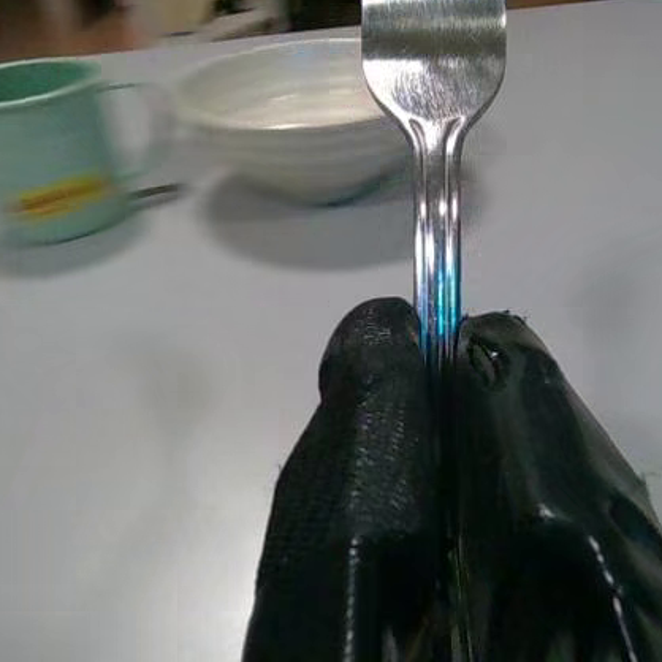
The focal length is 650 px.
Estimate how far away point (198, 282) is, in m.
0.305
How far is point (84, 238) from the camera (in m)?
0.340
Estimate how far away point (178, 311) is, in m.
0.287
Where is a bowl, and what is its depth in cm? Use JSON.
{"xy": [287, 111], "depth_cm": 40.2}
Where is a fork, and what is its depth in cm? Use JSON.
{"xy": [434, 32], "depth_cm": 11.7}
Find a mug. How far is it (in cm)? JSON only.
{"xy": [51, 175], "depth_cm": 31.4}
